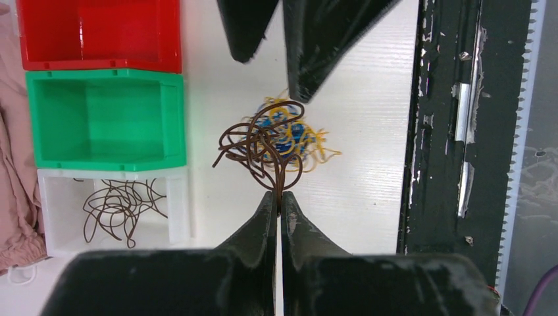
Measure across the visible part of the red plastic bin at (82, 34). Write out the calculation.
Physical size ≈ 18.4 cm
Opposite edges: (20, 36), (179, 36)
Apparent size = 179 - 20 = 159 px
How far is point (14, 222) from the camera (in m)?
0.392
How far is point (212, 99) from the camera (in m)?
0.393
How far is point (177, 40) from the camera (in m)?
0.359
